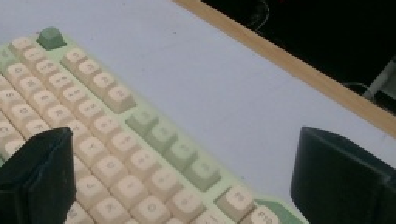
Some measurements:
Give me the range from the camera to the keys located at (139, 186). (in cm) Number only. 19.5
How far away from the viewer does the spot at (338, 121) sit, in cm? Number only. 38.7
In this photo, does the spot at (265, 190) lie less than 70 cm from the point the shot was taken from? yes
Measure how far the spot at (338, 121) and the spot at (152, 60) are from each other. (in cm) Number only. 21.3
